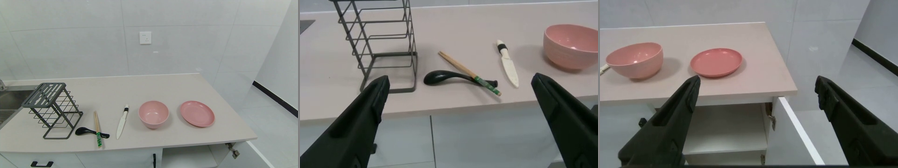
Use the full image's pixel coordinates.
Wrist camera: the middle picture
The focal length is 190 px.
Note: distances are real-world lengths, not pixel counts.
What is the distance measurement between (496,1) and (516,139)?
0.625m

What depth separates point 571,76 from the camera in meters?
0.447

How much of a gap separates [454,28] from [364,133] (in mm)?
607

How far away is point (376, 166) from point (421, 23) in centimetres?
49.6

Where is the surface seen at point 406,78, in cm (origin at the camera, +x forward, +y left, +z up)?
(43.2, 9.8, 1.2)

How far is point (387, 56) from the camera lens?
1.665 feet

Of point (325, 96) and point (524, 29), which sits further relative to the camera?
point (524, 29)

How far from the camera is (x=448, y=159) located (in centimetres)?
52.5

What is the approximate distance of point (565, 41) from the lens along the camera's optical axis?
1.692 feet

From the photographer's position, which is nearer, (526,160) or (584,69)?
(584,69)

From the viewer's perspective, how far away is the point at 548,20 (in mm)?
724

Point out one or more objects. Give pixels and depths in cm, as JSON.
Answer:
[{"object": "countertop", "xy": [322, 84], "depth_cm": 42.5}]

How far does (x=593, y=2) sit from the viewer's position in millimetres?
900

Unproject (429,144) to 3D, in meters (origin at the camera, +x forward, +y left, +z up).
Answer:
(0.459, 0.049, -0.149)

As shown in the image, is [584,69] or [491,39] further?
[491,39]

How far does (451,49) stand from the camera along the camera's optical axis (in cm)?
54.1

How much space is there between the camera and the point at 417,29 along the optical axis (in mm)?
652

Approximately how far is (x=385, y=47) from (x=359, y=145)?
505 millimetres
